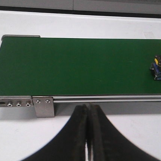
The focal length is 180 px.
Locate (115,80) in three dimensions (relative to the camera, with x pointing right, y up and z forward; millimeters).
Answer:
(64, 0, 334)

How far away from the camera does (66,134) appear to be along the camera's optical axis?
82 millimetres

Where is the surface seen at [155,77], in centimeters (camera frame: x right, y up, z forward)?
(13.7, 0.7, 33.2)

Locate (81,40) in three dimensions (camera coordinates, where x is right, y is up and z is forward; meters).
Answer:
(0.002, 0.086, 0.397)

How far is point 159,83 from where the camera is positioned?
334 mm

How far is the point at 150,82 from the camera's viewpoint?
1.097 feet

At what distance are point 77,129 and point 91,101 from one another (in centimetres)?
24.0

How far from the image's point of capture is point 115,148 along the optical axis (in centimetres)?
7.0

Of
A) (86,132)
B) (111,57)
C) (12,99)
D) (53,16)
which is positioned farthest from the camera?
(53,16)

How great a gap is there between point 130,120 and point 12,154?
0.729ft

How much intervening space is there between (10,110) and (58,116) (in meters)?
0.095

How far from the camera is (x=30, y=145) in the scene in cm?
32.7

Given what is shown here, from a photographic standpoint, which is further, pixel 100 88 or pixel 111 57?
pixel 111 57

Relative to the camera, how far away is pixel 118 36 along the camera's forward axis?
527 millimetres

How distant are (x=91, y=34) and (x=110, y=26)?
0.072 metres

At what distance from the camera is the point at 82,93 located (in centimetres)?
31.3

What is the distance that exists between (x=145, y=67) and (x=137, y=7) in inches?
11.91

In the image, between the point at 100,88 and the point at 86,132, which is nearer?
the point at 86,132

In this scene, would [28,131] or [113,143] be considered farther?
[28,131]

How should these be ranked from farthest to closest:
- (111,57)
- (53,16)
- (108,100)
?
(53,16), (111,57), (108,100)

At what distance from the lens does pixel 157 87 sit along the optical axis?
32.8 cm

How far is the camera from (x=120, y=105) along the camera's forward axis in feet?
1.262
